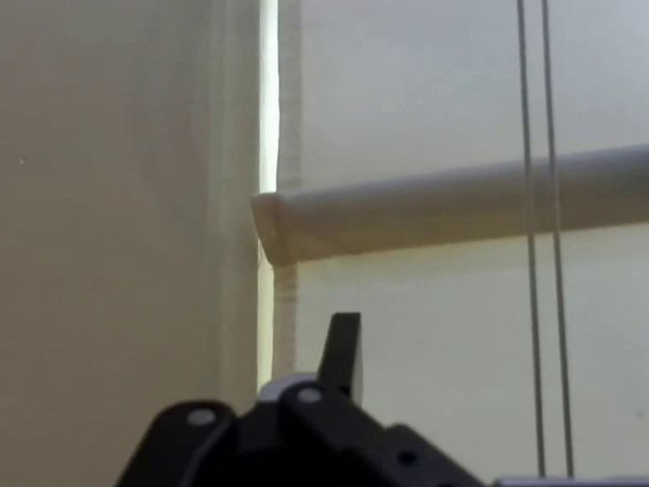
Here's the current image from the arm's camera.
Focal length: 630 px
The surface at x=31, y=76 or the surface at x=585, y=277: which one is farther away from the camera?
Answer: The surface at x=31, y=76
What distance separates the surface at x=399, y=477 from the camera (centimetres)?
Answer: ~8.7 cm
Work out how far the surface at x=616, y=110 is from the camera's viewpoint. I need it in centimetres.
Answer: ~18.0 cm
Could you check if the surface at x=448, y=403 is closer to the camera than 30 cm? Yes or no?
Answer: Yes
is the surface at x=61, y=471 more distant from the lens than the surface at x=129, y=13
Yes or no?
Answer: No
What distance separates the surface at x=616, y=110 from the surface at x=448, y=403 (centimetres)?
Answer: ~9.9 cm
